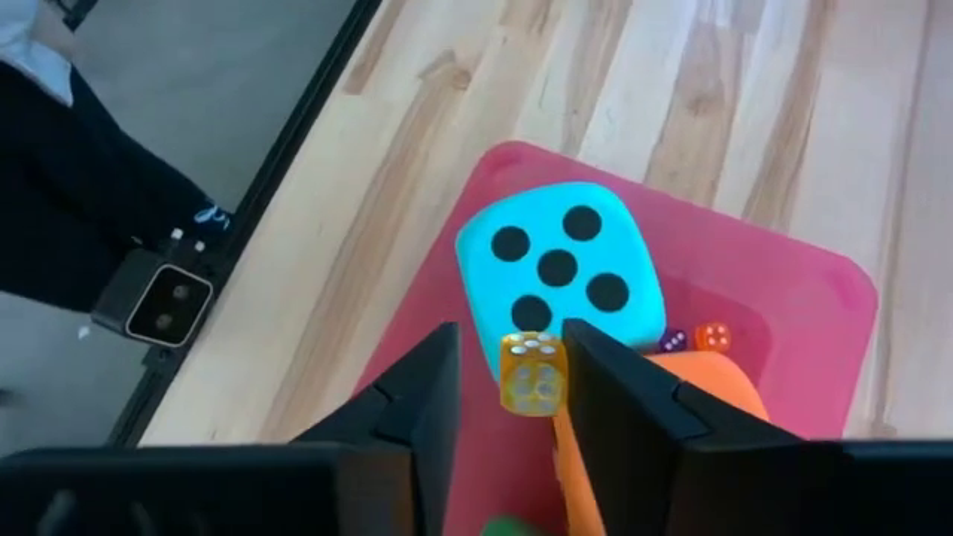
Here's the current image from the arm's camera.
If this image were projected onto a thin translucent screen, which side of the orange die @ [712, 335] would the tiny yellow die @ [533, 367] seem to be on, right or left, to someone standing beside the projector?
Left
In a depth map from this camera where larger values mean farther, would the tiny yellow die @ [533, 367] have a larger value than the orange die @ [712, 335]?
No
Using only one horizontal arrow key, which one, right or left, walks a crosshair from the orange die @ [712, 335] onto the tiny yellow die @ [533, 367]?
Left
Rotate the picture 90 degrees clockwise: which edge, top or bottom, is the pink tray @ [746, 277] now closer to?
Bottom
